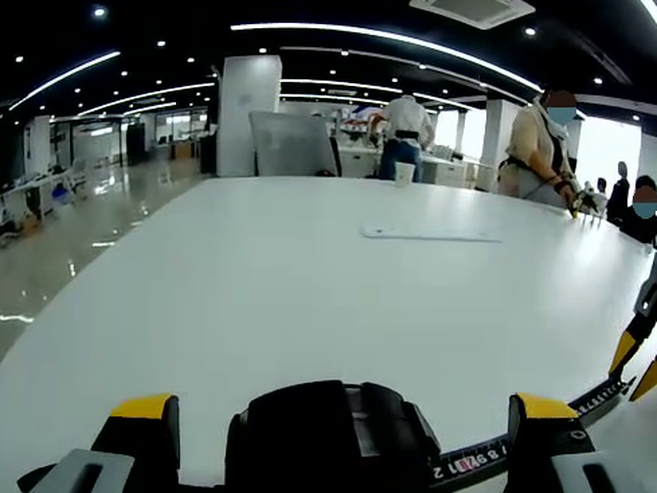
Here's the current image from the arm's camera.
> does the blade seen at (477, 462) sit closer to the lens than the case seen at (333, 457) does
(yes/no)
No.
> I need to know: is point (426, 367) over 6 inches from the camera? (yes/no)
Yes.
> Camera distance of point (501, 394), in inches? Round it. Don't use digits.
Seven inches.
